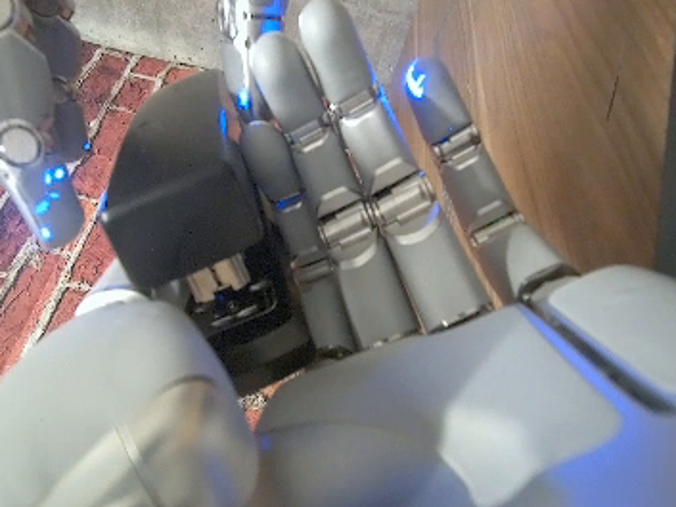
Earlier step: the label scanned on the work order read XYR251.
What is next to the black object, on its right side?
grey robotic fingers
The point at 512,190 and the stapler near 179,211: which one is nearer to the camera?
the stapler near 179,211
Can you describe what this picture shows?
Grey robotic fingers with blue light on them are around a black object with metal parts, with a red patterned surface and a wood-grain surface behind.
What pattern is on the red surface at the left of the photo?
a brick pattern
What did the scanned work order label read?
XYR251
